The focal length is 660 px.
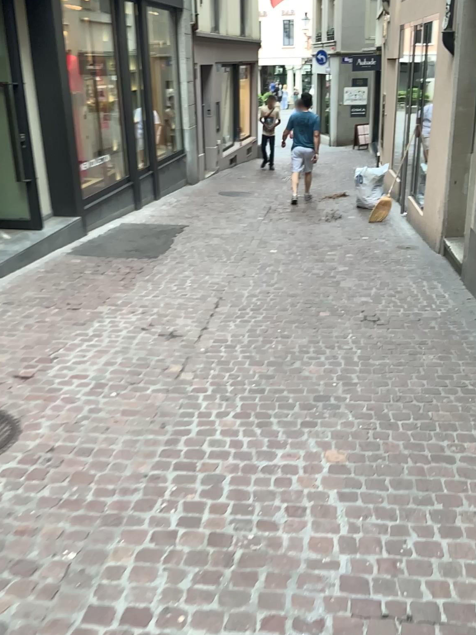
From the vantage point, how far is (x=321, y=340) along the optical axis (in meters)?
4.50

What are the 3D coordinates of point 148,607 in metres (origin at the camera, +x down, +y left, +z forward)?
(0.93, 0.29, 2.15)

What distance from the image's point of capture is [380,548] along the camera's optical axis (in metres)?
2.38

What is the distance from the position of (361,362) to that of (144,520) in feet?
6.35

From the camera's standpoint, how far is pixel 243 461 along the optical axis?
303cm

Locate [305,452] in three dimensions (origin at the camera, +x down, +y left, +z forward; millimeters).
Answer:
(627, -316, 3076)

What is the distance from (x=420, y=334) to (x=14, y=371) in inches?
104

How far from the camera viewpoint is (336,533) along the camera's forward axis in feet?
8.14

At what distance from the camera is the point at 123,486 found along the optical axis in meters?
2.85

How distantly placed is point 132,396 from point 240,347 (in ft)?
3.19

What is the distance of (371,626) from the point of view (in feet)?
6.68

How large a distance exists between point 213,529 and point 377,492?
70cm

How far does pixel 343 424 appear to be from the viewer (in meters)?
3.32

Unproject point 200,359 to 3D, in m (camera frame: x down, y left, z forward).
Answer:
(0.27, 0.24, 4.28)

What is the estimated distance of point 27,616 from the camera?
84.3 inches

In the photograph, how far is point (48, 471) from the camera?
9.79 ft
